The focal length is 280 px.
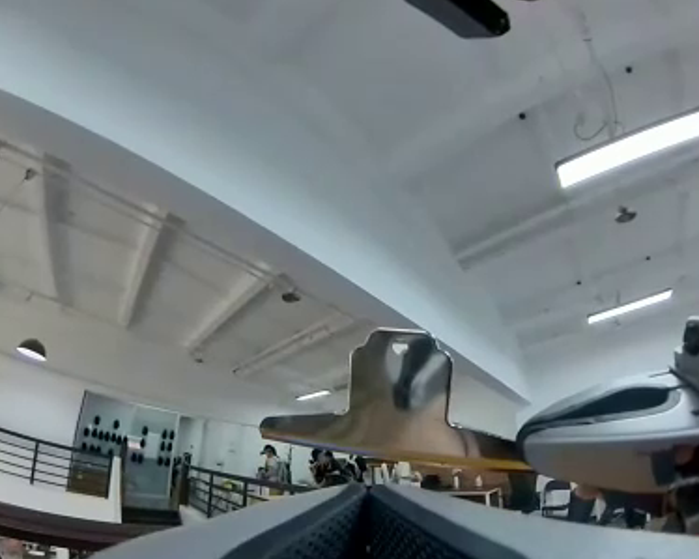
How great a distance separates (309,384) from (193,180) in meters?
5.649

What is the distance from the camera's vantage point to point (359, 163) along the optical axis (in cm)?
246.7

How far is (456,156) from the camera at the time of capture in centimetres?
260.3

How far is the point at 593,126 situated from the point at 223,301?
17.691ft

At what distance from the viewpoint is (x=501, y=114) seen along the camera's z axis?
2224 millimetres

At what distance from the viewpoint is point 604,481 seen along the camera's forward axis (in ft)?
0.259

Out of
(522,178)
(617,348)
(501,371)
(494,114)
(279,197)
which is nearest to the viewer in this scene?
(279,197)

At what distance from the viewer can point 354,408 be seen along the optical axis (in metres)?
0.149

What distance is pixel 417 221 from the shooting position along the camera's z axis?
2.876 metres

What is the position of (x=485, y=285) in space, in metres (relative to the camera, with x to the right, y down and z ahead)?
(1.917, 0.024, 3.812)

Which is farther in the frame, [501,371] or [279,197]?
[501,371]

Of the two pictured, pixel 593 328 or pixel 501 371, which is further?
pixel 593 328

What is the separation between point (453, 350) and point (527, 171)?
1.978m

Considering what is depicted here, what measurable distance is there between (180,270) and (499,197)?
4.375m

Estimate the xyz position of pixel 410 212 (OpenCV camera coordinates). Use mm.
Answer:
(588, -677, 2810)

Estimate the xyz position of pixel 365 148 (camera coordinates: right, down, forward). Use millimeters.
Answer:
(130, -1189, 2559)

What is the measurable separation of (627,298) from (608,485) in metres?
5.734

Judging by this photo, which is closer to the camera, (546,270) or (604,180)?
(604,180)

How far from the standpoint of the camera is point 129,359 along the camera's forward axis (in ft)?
16.379

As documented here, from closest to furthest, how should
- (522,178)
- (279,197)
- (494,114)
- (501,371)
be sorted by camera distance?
1. (279,197)
2. (494,114)
3. (522,178)
4. (501,371)

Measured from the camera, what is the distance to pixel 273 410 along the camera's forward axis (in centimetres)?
598.9

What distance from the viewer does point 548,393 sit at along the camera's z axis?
405.8 centimetres

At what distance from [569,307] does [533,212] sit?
2203 millimetres
